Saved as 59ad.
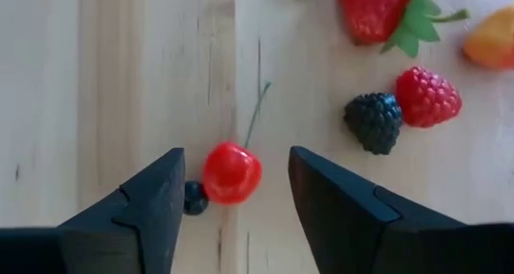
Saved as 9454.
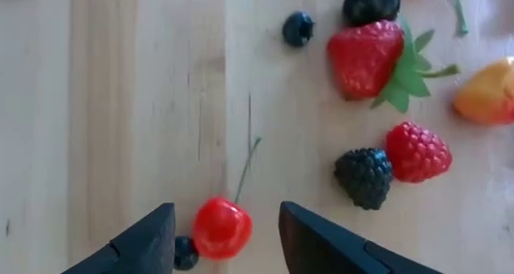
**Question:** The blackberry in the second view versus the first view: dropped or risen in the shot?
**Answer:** dropped

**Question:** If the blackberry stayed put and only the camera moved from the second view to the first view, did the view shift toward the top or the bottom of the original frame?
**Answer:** the bottom

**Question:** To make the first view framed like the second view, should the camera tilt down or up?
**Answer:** up

